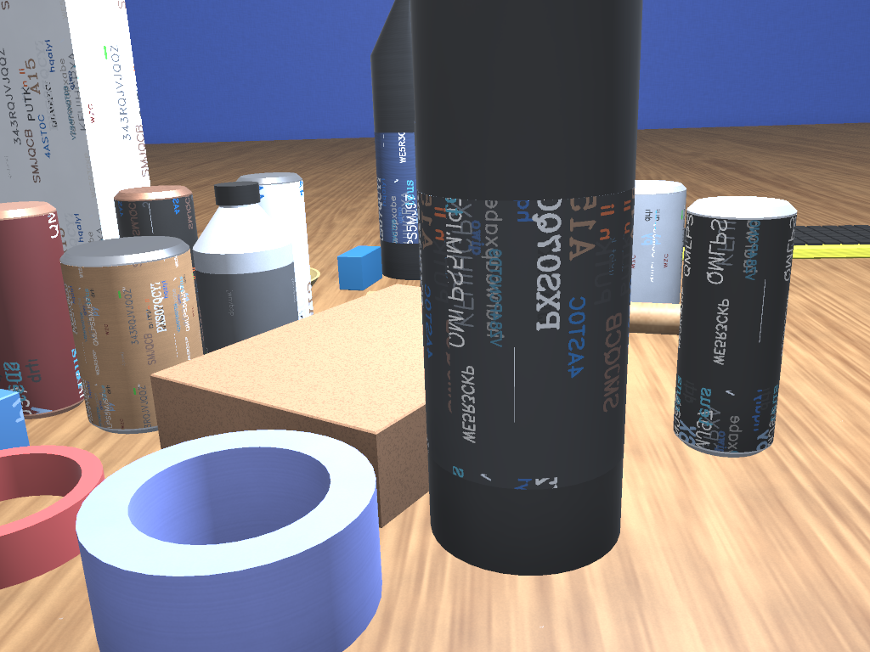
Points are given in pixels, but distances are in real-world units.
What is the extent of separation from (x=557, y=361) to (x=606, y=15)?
12.3 cm

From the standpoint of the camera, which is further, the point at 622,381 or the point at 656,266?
the point at 656,266

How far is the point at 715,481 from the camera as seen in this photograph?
389 millimetres

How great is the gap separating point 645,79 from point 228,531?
3592 mm

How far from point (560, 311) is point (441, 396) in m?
0.064

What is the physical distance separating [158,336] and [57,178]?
0.243 m

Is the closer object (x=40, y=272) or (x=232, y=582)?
(x=232, y=582)

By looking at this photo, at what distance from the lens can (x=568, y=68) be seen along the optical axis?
0.262m

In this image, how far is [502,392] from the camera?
11.68 inches

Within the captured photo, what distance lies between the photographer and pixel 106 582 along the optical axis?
25.6cm

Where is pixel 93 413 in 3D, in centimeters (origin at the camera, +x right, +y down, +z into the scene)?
(-20.8, 5.4, 46.8)

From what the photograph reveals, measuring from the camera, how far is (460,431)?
0.312 m

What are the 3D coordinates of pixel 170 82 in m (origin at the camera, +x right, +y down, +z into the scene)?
(-1.273, -1.171, 3.695)

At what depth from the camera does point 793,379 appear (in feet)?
1.699

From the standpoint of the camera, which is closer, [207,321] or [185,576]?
[185,576]

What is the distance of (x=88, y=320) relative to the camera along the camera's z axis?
0.445 metres

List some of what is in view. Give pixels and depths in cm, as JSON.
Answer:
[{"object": "can", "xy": [36, 312], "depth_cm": 47.6}]

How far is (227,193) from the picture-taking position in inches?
20.23
